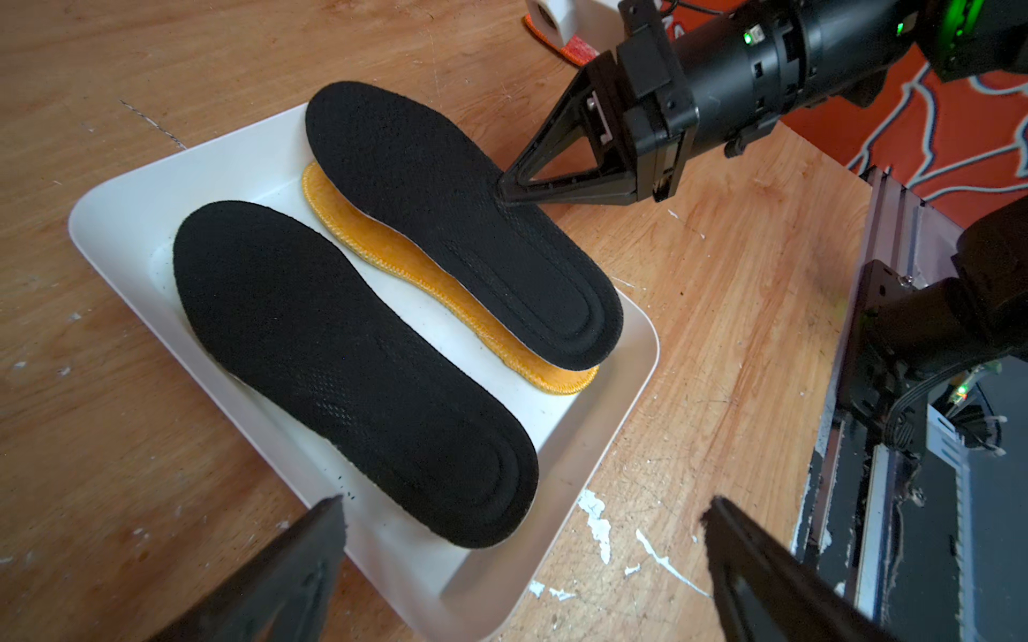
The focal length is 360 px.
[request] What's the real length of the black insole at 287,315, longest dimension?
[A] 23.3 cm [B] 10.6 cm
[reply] [A] 23.3 cm
